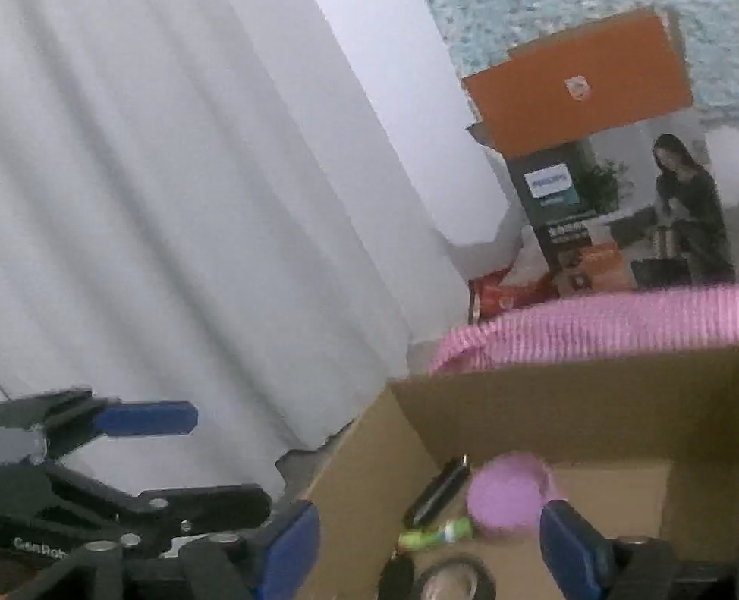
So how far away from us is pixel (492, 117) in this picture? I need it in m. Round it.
I'd say 1.10 meters.
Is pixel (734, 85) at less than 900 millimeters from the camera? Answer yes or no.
No.
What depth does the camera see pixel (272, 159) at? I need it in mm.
I'd estimate 1431 millimeters.
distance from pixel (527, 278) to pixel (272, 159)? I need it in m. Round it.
Close to 0.74 meters.
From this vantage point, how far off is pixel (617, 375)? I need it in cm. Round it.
Maybe 36 centimeters.
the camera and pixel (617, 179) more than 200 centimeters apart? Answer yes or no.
No.
